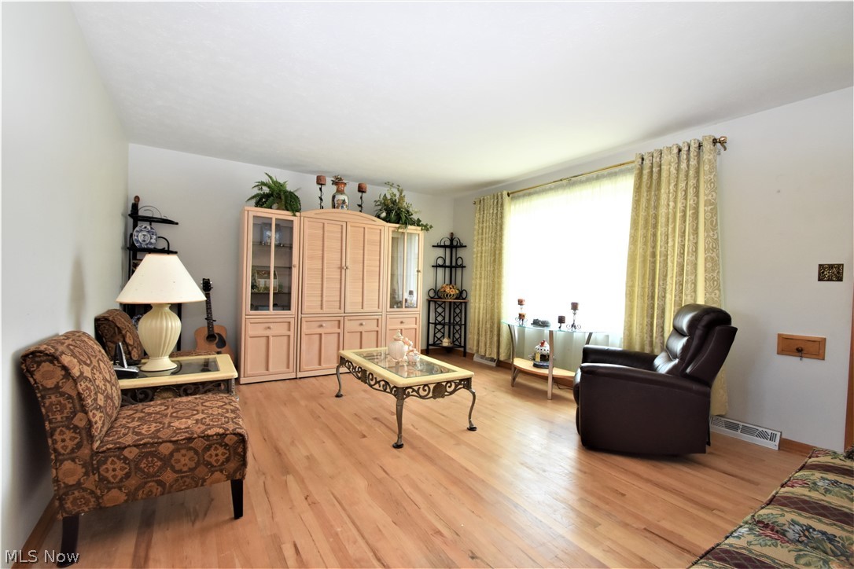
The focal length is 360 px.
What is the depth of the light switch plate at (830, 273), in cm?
233.2
